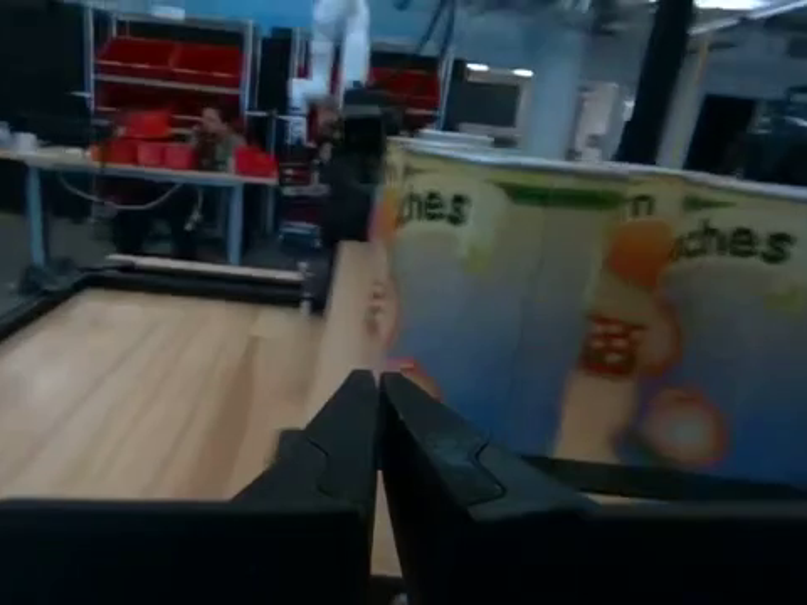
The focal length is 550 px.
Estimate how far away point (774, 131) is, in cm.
461.2
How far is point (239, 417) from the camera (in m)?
0.476
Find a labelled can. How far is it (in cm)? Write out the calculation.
Location: (754, 410)
Edge pixels: (739, 477), (779, 187)
Size in the image = √((779 - 739)² + (477 - 187)²) = 293 px
Actual size ≈ 8.6 cm
Depth = focal length × actual size / size in the image = 550 × 8.6 / 293 = 16.1 cm
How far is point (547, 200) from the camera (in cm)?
14.0
